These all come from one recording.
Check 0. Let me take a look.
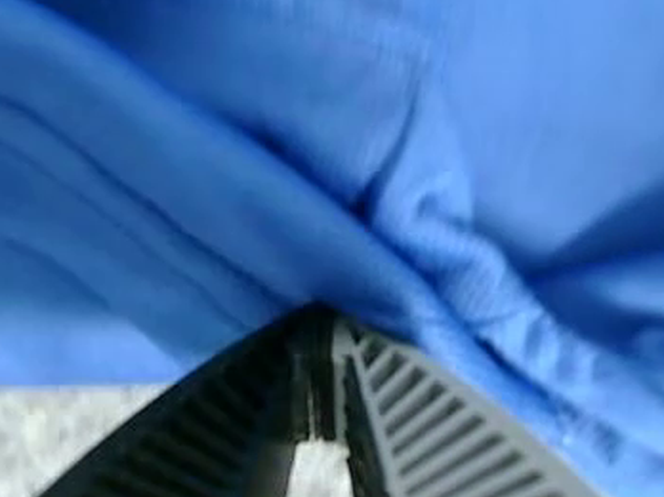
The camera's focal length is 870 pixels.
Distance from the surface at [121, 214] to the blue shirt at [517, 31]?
6.1 centimeters
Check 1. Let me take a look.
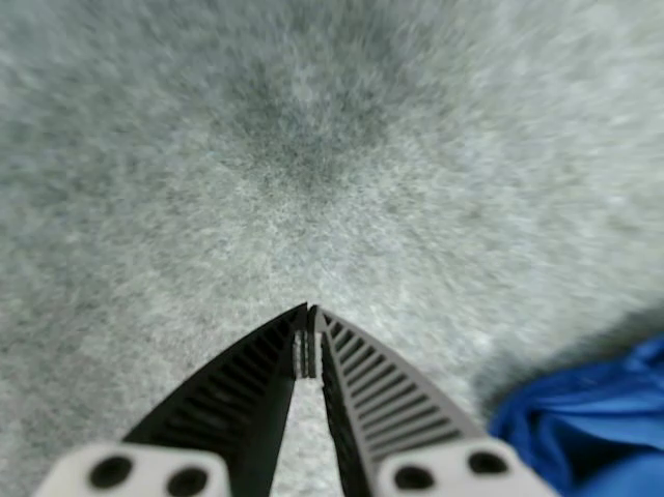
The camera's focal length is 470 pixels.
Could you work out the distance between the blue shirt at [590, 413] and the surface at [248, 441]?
12.7 centimeters
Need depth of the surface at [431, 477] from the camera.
7.1 centimeters
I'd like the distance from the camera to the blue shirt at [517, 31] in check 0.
11.4 centimeters
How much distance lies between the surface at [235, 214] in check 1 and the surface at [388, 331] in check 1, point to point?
6.5 centimeters
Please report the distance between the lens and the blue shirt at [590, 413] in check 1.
15.7 centimeters
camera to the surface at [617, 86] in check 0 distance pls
11.7 centimeters
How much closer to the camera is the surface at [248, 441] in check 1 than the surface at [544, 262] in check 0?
4.4 centimeters
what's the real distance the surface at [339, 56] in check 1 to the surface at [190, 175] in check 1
5.6 centimeters
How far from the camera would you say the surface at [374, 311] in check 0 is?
12.7 centimeters
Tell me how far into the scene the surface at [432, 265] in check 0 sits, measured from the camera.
12.6 centimeters
